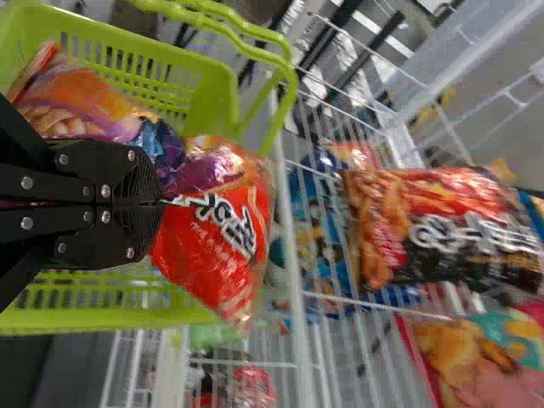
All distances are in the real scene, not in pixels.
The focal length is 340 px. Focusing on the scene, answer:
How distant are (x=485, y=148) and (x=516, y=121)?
0.174 meters

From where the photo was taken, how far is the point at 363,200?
0.377m

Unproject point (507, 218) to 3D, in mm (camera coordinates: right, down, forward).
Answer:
(245, 17, 351)

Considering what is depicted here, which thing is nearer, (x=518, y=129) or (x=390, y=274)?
(x=390, y=274)

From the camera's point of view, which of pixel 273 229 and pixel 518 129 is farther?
pixel 518 129

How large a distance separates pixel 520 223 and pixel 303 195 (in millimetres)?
273

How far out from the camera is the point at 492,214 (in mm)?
351

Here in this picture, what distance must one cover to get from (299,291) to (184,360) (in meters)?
0.272

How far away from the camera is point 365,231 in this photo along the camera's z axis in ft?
1.160

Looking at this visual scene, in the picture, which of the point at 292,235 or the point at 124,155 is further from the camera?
the point at 292,235

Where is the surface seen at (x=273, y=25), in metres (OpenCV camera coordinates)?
(-0.011, -0.786, 1.483)

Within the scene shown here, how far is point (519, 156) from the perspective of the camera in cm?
155.1

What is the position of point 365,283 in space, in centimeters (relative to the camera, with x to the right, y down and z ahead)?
(9.1, 8.4, 34.2)

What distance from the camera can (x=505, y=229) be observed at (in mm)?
341

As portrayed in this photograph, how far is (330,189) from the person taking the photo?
0.513 meters

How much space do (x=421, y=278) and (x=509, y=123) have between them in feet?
5.479

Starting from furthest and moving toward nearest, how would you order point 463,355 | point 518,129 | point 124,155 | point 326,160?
1. point 518,129
2. point 326,160
3. point 463,355
4. point 124,155

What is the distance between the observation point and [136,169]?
0.148 meters

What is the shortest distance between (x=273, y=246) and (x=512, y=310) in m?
0.319

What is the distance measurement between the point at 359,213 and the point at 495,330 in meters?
0.162

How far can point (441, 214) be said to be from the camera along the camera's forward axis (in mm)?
351

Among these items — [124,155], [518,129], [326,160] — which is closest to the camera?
[124,155]

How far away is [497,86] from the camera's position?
5.738 ft
